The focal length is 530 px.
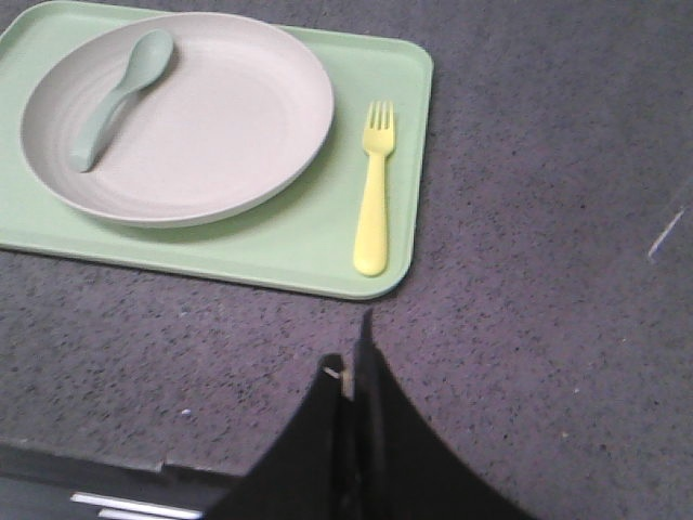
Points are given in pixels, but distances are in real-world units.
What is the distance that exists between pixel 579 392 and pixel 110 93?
1.309ft

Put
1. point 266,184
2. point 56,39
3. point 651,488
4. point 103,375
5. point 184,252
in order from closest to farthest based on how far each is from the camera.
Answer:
1. point 651,488
2. point 103,375
3. point 184,252
4. point 266,184
5. point 56,39

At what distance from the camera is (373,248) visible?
350 millimetres

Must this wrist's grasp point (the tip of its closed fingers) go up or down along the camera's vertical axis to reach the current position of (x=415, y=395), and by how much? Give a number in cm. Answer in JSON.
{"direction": "down", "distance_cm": 5.2}

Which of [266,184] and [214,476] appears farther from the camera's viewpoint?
[266,184]

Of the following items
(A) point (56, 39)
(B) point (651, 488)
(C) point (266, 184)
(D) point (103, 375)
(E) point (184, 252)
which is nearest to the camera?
(B) point (651, 488)

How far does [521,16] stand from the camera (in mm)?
528

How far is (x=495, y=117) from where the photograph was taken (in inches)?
17.44

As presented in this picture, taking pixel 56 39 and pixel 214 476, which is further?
pixel 56 39

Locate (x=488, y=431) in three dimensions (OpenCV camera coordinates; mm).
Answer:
(80, 101, 293)

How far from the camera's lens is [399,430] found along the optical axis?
82 mm

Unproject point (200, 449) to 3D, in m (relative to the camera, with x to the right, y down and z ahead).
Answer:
(-0.075, 0.107, 0.284)

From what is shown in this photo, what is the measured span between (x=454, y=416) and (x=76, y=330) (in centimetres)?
22.8

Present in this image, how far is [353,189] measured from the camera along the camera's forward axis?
392 mm

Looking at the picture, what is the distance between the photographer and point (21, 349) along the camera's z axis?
315mm

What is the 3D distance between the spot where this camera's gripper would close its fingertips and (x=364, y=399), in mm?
24

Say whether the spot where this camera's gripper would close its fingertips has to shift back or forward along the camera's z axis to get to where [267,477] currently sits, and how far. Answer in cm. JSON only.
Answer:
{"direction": "back", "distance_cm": 4.6}

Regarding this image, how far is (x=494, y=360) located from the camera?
0.318m

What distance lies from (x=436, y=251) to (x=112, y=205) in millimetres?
225

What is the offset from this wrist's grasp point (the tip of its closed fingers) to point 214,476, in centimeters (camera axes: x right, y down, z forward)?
(-6.9, 8.7, 16.2)

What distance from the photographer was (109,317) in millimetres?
329

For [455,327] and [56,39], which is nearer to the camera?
[455,327]

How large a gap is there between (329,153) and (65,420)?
249 millimetres

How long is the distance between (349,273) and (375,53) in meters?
0.235

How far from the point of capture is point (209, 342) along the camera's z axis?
12.62 inches

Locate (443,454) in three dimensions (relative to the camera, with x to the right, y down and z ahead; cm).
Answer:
(1.4, 2.9, 7.5)

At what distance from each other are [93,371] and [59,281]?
0.071 m
